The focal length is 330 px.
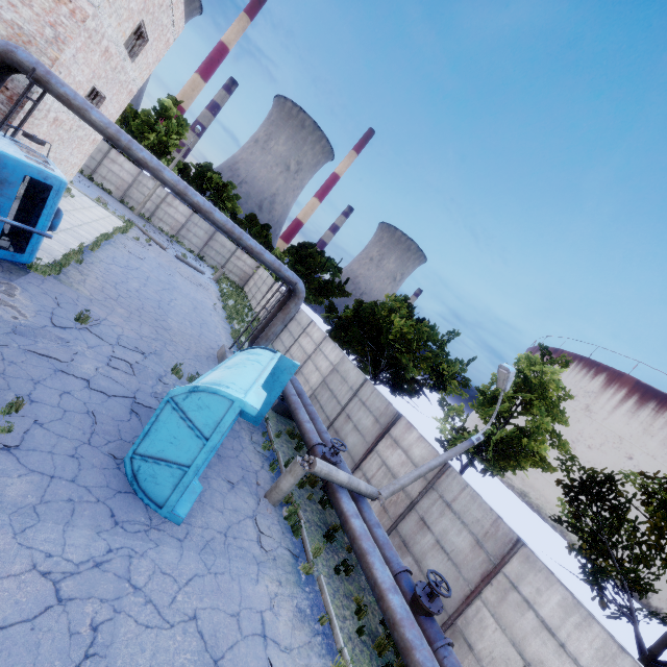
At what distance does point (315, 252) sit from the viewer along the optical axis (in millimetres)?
34219

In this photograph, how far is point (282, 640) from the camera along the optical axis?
6086mm

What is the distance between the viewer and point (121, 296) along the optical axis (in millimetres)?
14039

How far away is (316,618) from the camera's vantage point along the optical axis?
7.04m

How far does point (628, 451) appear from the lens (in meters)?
57.6

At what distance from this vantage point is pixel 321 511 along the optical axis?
1076 cm

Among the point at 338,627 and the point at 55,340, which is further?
the point at 55,340

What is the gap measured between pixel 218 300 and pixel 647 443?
7295cm

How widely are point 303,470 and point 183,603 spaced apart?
4017 millimetres

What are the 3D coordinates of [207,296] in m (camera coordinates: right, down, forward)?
(-9.45, -2.78, 25.09)

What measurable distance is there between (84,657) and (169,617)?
1.21 meters

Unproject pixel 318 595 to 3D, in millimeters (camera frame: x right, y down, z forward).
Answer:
(-346, 5993, 7625)

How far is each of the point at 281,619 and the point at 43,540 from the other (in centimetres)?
436

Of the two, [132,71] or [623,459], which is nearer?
[132,71]

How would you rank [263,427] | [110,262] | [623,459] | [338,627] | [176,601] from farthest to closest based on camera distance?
[623,459]
[110,262]
[263,427]
[338,627]
[176,601]

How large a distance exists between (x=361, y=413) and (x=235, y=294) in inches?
893

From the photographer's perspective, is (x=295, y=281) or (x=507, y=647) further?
(x=295, y=281)

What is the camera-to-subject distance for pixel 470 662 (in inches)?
320

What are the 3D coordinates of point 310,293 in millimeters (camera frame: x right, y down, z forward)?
(-2312, -3955, 32875)

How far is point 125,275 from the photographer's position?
650 inches

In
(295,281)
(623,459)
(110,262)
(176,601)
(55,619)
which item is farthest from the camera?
(623,459)

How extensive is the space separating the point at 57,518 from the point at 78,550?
0.63 meters

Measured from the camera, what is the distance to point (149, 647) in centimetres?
464
